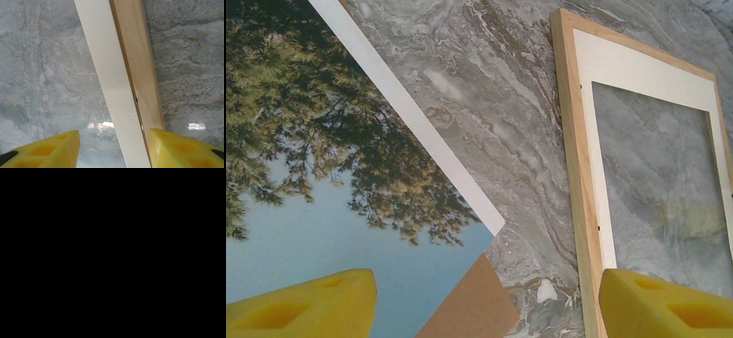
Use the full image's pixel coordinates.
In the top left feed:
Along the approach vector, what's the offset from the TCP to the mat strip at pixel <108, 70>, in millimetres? ~28 millimetres
